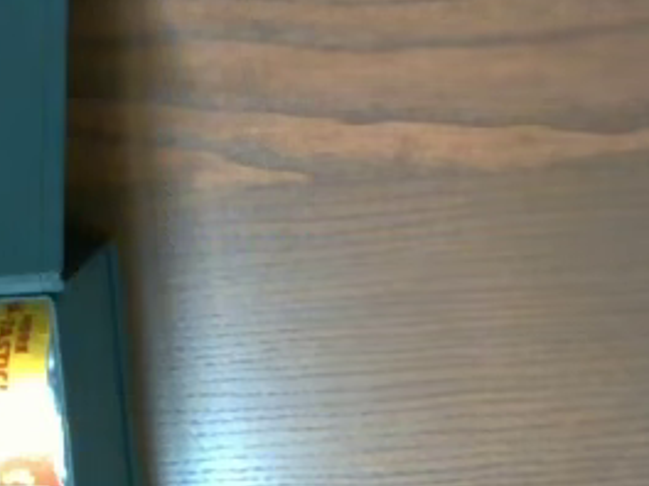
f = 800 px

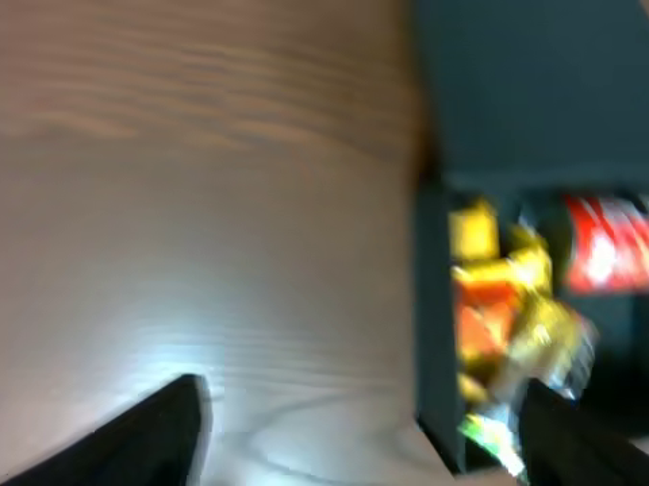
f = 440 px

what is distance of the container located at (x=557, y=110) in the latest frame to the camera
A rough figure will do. The container located at (x=557, y=110) in the latest frame sits about 0.27 meters away.
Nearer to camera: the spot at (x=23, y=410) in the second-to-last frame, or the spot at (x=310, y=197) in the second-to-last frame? I'd say the spot at (x=23, y=410) in the second-to-last frame.
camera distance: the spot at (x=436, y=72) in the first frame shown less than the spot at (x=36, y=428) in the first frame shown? No.
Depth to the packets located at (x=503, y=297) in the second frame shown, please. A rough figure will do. That's 0.30 meters.
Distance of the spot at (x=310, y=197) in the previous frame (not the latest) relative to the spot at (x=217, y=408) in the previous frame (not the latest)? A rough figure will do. Just about 0.09 meters.
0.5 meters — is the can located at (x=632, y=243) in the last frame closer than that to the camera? Yes.
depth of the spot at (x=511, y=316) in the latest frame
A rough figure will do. Around 0.30 meters.
